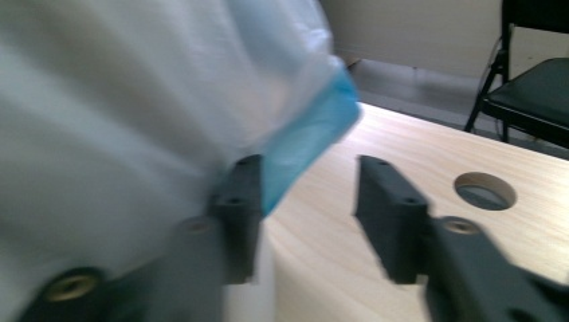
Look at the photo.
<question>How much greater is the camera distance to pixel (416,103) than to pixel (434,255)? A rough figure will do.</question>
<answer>1.51 m</answer>
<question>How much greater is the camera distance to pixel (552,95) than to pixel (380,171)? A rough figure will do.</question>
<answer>0.68 m</answer>
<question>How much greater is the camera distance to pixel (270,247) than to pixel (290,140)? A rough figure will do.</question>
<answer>0.12 m</answer>
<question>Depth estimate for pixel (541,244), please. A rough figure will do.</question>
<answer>0.22 m</answer>
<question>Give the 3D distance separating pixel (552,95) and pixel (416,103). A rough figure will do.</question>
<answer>0.82 m</answer>
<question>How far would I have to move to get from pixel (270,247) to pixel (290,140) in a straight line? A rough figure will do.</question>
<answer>0.15 m</answer>
